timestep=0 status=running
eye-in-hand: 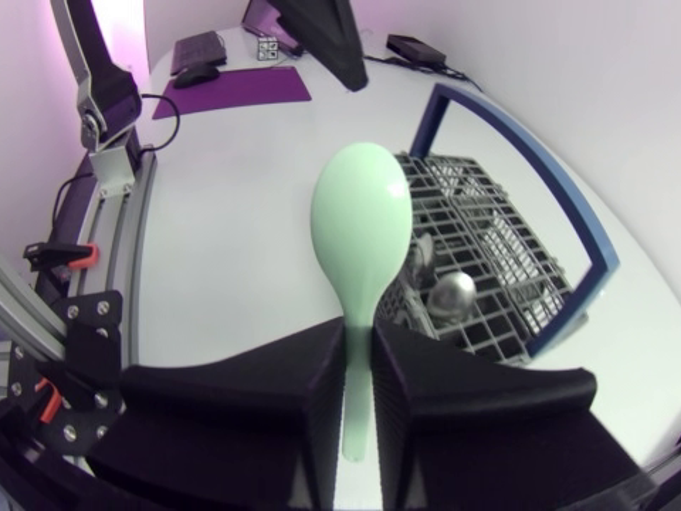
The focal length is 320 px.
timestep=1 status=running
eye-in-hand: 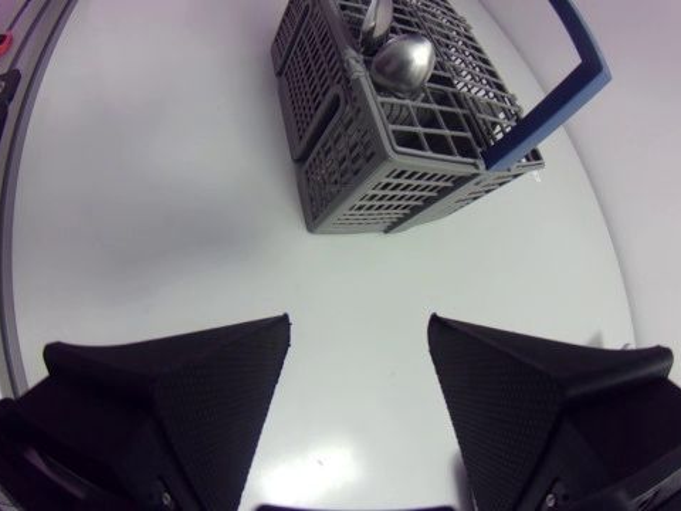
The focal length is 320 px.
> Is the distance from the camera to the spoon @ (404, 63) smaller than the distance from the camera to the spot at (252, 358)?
no
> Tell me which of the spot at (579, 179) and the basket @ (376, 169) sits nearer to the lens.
the basket @ (376, 169)
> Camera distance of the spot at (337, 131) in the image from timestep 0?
approximately 22.2 inches
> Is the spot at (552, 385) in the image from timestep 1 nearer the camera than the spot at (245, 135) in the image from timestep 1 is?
yes
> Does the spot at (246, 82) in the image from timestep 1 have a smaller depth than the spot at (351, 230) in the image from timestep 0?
no
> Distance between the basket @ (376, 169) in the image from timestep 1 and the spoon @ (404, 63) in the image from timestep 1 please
approximately 2.2 inches
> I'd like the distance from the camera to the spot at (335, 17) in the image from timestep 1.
approximately 6.0 inches
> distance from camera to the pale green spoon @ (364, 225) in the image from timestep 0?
approximately 3.8 inches
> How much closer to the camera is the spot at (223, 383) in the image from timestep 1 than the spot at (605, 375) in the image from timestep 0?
8.8 inches
